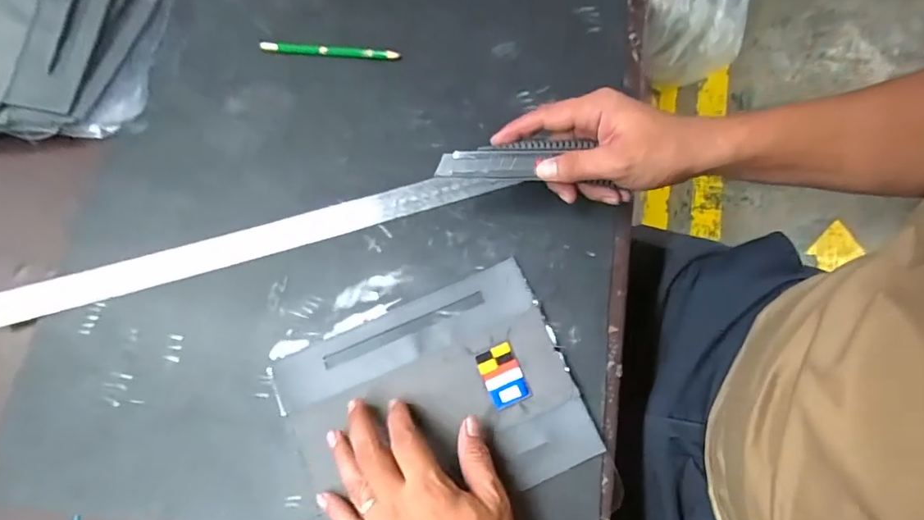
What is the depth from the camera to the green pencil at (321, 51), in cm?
47.9
